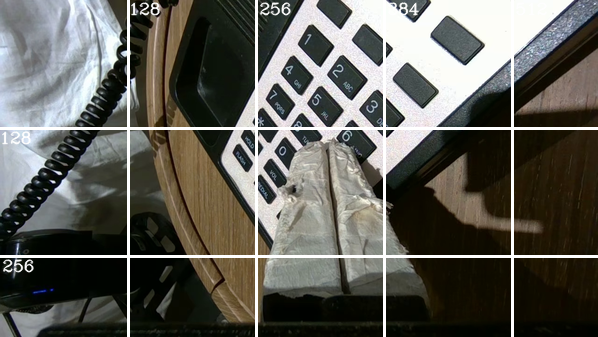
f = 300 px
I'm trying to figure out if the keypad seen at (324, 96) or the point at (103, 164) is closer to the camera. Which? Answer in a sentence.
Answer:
The keypad seen at (324, 96) is closer.
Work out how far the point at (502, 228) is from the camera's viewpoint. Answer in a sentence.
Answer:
The camera is 12.8 centimeters from the point at (502, 228).
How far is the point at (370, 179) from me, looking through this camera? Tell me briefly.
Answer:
Somewhere near 11.6 centimeters.
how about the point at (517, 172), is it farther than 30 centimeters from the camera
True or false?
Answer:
False
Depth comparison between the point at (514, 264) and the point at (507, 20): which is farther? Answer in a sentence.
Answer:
The point at (514, 264) is the more distant one.
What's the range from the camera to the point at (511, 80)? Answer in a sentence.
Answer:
I'd estimate 8.3 centimeters.
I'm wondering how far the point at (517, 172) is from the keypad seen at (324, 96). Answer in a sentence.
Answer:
It comes to 8.5 centimeters.
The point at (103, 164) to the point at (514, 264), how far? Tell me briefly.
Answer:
Straight line: 50.8 centimeters.
